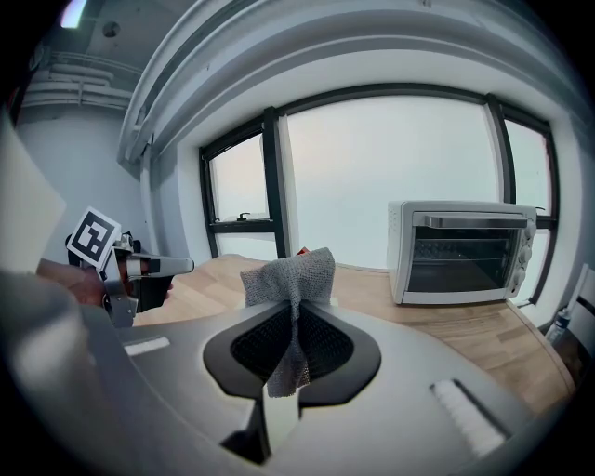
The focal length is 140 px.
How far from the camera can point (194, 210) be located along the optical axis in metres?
1.208

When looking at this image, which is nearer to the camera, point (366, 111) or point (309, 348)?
point (309, 348)

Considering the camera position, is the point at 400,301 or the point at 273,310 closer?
the point at 273,310

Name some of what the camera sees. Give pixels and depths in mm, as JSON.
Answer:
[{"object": "cloth", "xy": [290, 274], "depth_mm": 104}]

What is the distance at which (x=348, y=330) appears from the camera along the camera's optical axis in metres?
0.064

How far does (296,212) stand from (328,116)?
0.707m

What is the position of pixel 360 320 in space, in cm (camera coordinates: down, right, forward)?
(5.3, 3.7, 7.3)

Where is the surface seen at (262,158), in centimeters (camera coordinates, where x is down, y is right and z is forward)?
(-57.7, -27.6, 98.7)

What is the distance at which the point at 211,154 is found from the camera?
1.163 m

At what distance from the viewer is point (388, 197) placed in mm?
739

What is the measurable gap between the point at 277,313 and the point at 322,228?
0.891 metres

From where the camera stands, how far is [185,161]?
3.512ft

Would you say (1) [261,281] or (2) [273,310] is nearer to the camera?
(2) [273,310]

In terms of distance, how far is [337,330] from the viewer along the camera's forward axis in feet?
0.217

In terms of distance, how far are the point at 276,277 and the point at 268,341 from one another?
0.046m

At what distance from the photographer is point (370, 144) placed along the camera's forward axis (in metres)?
0.713

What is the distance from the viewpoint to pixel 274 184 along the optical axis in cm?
92.4

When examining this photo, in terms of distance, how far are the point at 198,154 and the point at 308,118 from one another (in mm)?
1182
